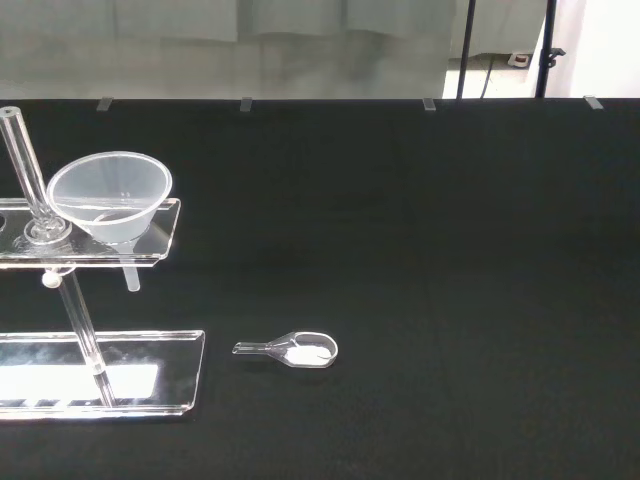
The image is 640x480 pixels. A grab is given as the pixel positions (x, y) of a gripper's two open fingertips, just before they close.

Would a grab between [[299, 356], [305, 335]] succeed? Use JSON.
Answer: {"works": true}

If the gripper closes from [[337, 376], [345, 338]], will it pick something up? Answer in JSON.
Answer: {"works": false, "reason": "slips"}

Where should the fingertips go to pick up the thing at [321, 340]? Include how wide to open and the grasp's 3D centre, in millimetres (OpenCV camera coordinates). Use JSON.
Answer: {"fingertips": [[298, 327], [331, 379]], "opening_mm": 74, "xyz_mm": [-9, 114, 620]}

